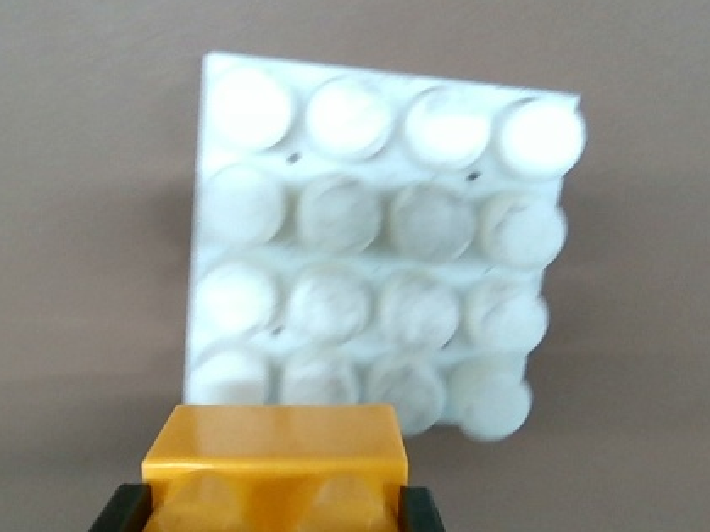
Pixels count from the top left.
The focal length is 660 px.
Work out how far the spot at pixel (271,271) is from the camera's viewpoint.
Answer:
~8.3 in.
Could you check which is nearer to the camera, the spot at pixel (561,387) or the spot at pixel (177,502)?
Answer:
The spot at pixel (177,502).
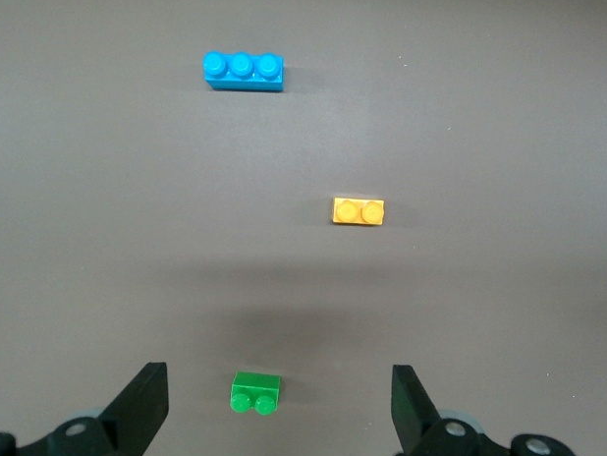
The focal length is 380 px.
Work out how far the spot at pixel (208,168) is from the camera's viewpoint.
Answer:
~19.9 in.
